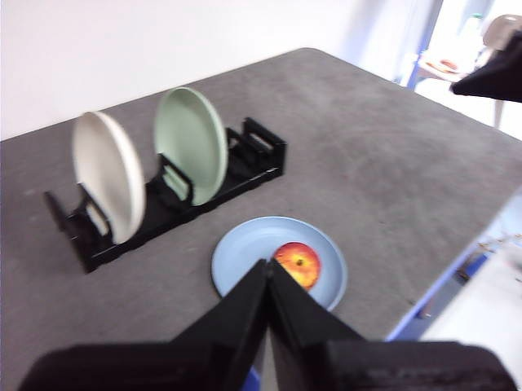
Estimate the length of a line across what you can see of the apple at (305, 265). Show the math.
True span ≈ 7.2 cm
Edge pixels: (284, 244), (317, 278)
Apparent span = √((317 - 284)² + (278 - 244)²) = 47 px
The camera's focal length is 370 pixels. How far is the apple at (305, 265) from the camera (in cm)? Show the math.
Depth = focal length · true span / apparent span = 370 · 7.2 / 47 = 56.7 cm
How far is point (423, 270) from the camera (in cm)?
59.1
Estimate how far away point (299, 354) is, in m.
0.07
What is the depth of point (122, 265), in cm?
56.5
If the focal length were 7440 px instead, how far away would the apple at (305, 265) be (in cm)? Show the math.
Depth = focal length · true span / apparent span = 7440 · 7.2 / 47 = 1139.7 cm
